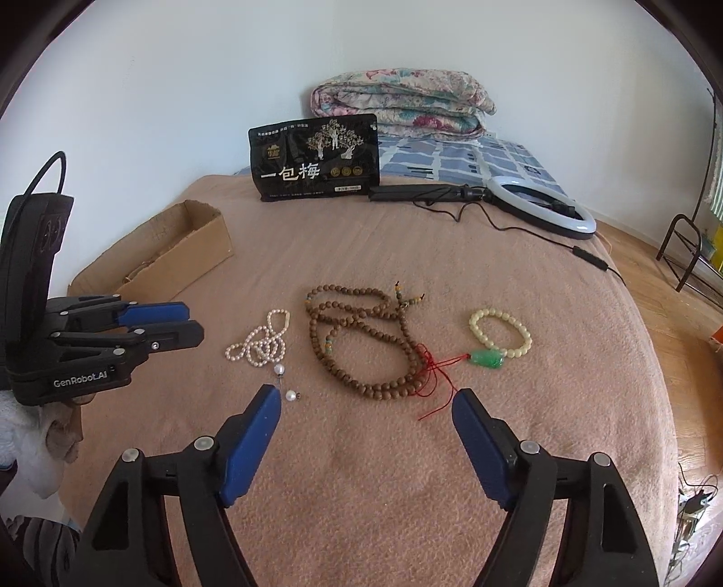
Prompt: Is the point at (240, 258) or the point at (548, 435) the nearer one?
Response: The point at (548, 435).

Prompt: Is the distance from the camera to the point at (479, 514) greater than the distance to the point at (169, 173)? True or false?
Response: False.

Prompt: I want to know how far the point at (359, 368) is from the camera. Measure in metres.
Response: Approximately 0.227 metres.

